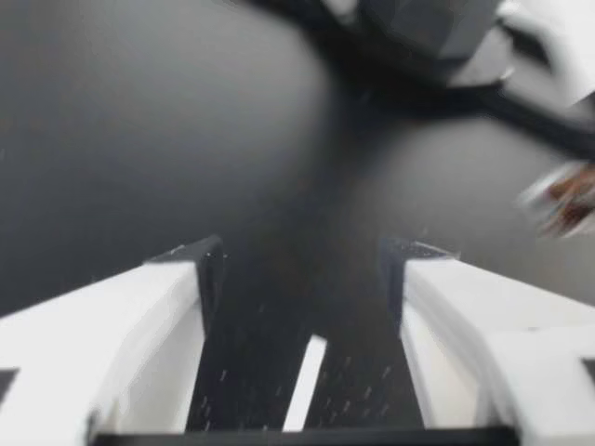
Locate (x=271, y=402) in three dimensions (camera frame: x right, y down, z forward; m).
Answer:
(-0.022, 0.088, 0.285)

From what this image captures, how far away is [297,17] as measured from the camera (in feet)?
1.762

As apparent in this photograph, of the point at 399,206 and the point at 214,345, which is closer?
the point at 214,345

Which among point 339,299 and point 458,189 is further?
point 458,189

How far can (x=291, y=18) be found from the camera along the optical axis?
53.2cm

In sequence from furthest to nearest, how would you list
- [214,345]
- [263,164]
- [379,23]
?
[379,23] > [263,164] > [214,345]

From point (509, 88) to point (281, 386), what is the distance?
1.326ft

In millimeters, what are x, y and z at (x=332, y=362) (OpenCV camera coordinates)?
(9, 75, 311)

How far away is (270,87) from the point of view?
0.451 meters

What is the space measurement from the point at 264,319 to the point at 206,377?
4.6 centimetres

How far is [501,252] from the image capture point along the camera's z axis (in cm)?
41.9

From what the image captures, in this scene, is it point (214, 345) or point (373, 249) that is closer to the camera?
point (214, 345)

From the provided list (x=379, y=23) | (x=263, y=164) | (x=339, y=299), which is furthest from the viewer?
(x=379, y=23)

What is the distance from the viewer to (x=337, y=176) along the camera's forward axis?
0.410m

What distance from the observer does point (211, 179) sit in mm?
366

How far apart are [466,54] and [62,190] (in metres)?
0.376

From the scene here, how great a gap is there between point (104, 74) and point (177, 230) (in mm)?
137

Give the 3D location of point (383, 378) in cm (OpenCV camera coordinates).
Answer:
(3.6, 8.5, 31.6)

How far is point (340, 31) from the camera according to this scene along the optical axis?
0.530m

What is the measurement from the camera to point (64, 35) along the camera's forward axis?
0.406 metres

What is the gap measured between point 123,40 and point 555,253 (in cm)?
35.2

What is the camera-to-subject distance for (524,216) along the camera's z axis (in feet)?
1.499

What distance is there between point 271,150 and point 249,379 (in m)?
0.170
